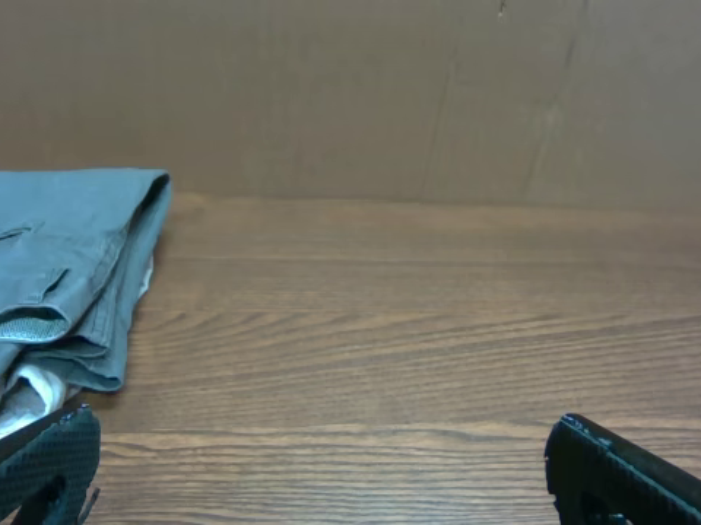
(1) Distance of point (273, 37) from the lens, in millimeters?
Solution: It's about 505 millimeters away.
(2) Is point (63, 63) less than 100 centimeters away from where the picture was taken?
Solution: yes
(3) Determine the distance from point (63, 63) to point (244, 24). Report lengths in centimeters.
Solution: Close to 19.7 centimeters.
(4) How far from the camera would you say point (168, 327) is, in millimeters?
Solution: About 366 millimeters from the camera.
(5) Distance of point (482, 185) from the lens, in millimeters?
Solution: Roughly 644 millimeters from the viewpoint.
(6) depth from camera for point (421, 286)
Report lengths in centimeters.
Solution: Somewhere near 46.0 centimeters.
